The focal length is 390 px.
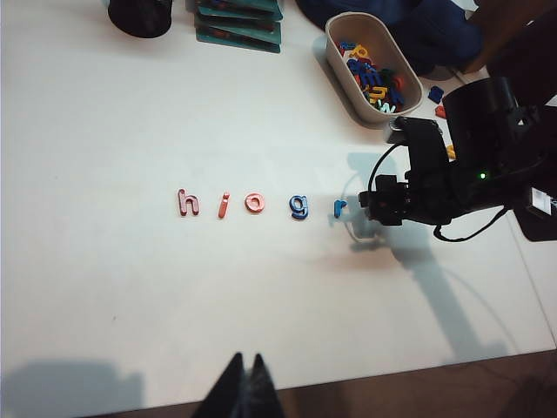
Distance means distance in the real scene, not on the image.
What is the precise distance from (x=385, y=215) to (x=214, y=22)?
0.385 meters

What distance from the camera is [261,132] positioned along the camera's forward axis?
21.54 inches

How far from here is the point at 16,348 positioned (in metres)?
0.352

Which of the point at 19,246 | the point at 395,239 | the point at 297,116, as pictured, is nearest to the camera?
the point at 19,246

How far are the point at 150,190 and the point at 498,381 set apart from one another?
1.445m

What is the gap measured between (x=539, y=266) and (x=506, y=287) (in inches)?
3.36

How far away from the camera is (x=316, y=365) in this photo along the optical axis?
0.431 metres

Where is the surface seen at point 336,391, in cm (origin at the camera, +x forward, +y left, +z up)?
(119.7, -15.2, -54.7)

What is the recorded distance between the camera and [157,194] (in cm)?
45.8

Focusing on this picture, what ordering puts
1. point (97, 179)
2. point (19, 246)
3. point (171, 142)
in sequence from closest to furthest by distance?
point (19, 246) < point (97, 179) < point (171, 142)

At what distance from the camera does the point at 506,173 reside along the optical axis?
0.338 meters

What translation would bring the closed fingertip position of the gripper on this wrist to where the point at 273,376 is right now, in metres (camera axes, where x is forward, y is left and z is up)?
(0.317, 0.003, -0.135)

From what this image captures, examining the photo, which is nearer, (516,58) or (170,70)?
(170,70)

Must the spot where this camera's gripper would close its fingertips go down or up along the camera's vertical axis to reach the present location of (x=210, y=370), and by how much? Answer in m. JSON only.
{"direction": "down", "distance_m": 0.122}

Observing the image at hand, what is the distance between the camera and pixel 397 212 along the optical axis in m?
0.454

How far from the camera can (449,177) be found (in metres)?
0.397

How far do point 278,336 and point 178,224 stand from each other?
16.8 cm

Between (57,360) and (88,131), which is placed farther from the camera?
(88,131)

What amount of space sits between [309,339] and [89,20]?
0.503 meters

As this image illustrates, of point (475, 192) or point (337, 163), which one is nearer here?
point (475, 192)

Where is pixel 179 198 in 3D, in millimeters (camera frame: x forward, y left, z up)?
(463, 124, 13)

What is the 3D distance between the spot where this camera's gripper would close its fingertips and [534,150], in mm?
309

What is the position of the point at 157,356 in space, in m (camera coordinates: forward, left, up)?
(0.385, 0.125, -0.142)

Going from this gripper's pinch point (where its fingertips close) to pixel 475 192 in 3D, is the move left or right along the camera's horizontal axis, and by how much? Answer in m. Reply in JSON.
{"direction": "right", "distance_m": 0.188}

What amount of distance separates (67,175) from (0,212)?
0.236ft

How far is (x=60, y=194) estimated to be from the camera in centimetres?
42.3

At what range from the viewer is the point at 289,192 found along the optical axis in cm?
51.9
